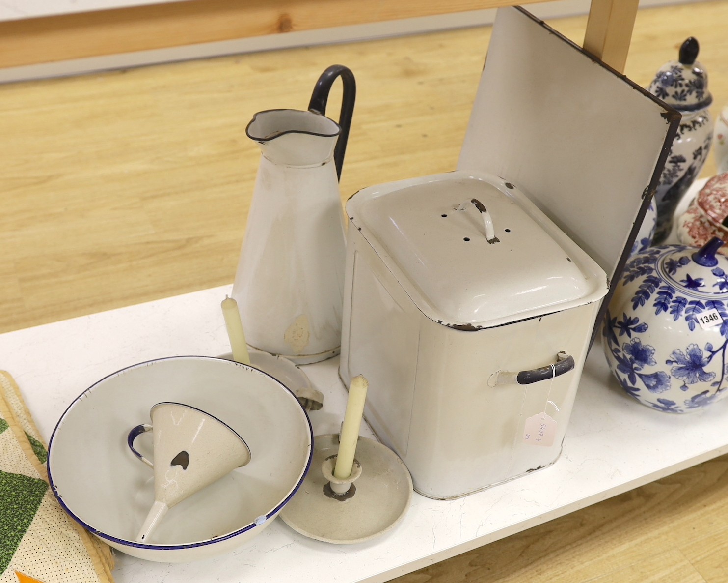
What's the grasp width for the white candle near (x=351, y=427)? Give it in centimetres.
1.9 centimetres
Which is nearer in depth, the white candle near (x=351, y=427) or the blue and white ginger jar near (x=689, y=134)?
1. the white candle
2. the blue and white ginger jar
1
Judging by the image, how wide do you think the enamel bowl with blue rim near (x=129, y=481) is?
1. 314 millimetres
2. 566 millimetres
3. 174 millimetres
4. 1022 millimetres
1
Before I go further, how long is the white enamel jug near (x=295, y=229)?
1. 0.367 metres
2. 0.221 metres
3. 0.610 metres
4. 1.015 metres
1
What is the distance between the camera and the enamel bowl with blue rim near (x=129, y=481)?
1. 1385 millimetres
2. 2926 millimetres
1
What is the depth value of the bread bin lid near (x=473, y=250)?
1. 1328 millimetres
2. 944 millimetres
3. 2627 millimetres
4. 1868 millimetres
1
